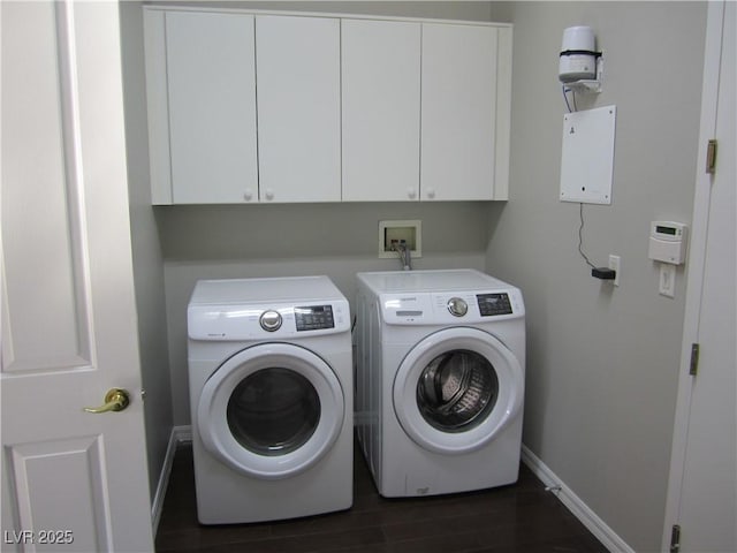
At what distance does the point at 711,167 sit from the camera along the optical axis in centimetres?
172

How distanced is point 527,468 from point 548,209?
1.24 meters

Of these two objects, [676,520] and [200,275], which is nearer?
[676,520]

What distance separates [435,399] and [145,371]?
122 cm

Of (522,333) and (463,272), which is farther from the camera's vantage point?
(463,272)

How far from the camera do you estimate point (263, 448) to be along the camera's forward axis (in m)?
2.42

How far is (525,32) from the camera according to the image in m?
2.74

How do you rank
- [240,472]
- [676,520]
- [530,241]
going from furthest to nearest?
[530,241] > [240,472] > [676,520]

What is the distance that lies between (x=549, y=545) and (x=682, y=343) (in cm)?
99

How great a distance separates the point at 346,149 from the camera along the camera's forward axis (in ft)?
9.16

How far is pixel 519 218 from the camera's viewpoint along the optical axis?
2906 millimetres

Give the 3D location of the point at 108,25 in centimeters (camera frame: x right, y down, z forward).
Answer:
(-57, -55, 133)

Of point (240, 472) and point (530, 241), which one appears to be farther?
point (530, 241)

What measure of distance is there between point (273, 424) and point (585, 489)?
130 centimetres

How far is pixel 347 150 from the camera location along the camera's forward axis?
9.16 ft

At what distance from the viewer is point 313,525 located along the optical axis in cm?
246

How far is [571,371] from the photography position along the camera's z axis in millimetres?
2510

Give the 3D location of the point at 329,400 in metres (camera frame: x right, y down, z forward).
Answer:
(-0.15, 0.49, 2.35)

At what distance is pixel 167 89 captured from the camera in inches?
101

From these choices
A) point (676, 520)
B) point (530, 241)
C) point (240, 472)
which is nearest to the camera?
point (676, 520)

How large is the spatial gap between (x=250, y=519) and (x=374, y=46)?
6.95 ft

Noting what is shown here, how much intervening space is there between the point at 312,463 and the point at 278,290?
74cm

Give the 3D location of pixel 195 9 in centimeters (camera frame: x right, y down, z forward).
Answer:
(-73, -113, 254)
